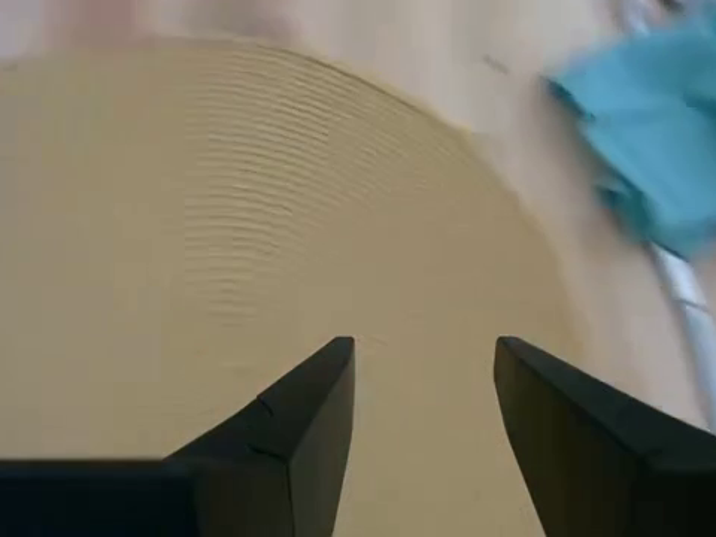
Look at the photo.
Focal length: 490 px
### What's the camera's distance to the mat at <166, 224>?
8.8 in.

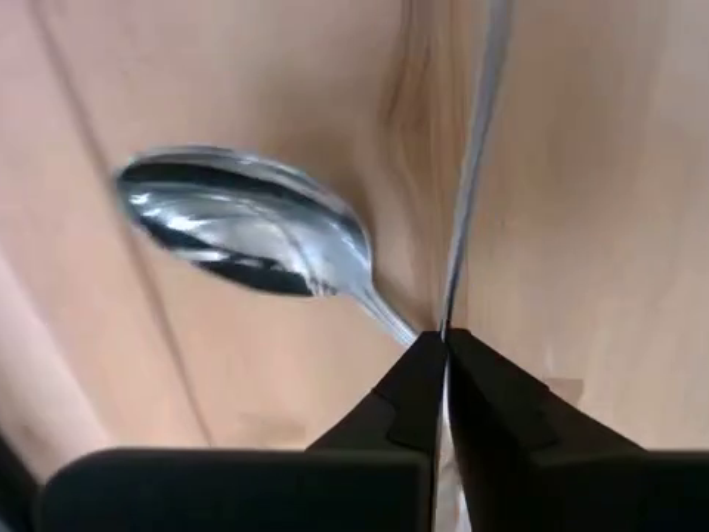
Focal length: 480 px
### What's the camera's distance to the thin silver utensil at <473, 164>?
4.1 in.

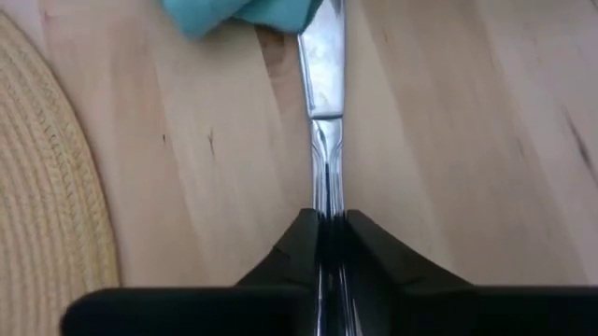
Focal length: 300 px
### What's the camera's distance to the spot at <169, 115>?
3.7 in.

